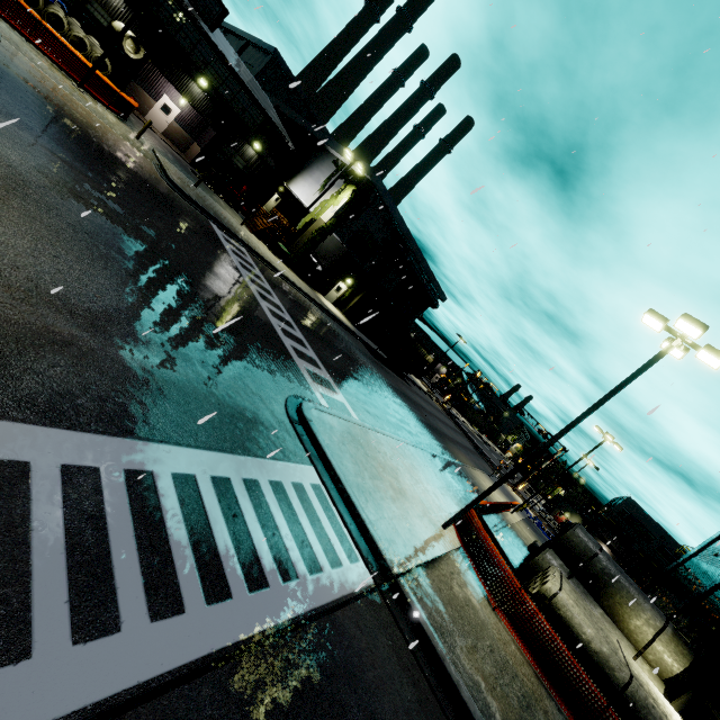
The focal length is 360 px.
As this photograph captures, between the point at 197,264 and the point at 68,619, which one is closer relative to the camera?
the point at 68,619

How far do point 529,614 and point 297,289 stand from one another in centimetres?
2360

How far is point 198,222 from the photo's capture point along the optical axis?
1822cm

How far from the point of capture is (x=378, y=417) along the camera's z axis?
1827 cm

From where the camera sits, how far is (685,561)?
26.2 meters

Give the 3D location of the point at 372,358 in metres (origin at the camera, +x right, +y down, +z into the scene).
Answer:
(1.24, -0.16, 34.62)

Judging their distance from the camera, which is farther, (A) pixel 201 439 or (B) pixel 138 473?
(A) pixel 201 439

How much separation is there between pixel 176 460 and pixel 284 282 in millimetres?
21354

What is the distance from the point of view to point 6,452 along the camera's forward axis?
3.73 metres

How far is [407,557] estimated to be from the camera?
871cm

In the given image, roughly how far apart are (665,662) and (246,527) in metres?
18.6

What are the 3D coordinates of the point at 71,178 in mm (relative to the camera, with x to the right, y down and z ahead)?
(-7966, -5015, 9938)

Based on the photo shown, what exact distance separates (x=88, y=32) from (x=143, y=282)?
87.4 ft

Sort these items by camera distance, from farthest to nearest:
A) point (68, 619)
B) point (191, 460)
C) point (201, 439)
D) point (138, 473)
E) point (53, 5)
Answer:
point (53, 5) → point (201, 439) → point (191, 460) → point (138, 473) → point (68, 619)

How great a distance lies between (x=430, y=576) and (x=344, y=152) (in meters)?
32.4

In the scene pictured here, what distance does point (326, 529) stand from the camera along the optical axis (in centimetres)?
736

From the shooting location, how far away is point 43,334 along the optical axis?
5230mm

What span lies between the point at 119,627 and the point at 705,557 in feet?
116

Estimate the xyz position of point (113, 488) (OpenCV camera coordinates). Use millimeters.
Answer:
(-2996, 1563, 4367)

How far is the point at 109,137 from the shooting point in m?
16.4

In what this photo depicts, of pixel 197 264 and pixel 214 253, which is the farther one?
pixel 214 253

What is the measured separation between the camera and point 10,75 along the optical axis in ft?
39.5

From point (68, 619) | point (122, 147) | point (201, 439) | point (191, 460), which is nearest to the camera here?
point (68, 619)
